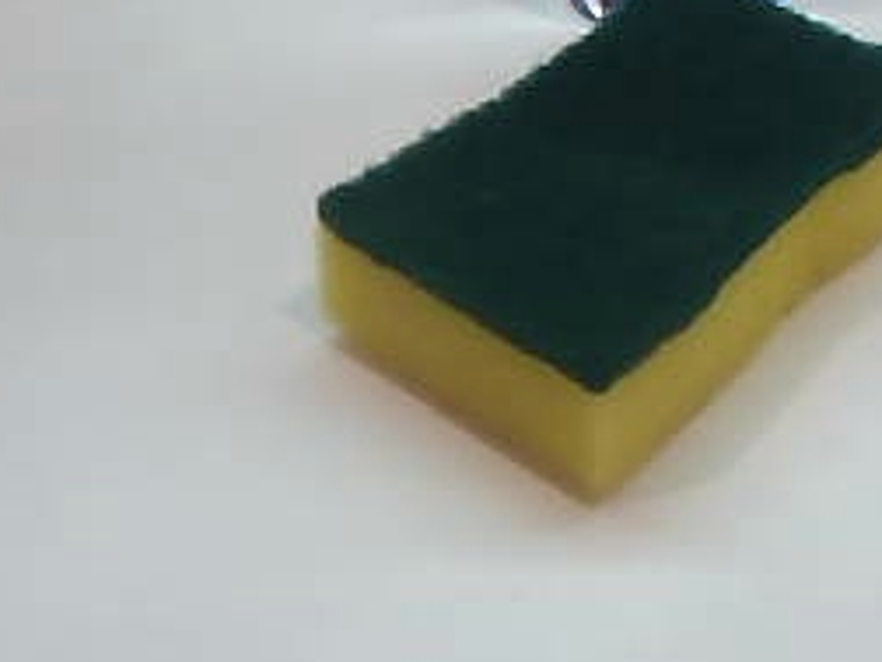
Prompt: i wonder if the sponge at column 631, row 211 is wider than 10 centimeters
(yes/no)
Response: No.

